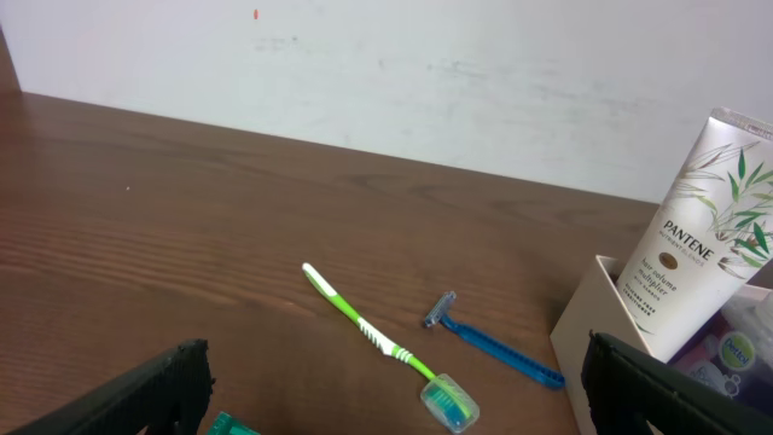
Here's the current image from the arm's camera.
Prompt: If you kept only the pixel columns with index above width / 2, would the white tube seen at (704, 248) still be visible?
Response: Yes.

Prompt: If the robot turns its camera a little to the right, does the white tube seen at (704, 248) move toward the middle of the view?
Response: Yes.

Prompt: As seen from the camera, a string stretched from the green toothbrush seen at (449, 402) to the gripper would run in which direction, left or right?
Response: Left.

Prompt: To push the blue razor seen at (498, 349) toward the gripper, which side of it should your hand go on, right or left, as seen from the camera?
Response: Right.

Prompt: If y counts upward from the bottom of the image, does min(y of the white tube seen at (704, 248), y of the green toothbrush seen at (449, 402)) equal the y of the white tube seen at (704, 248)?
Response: No.

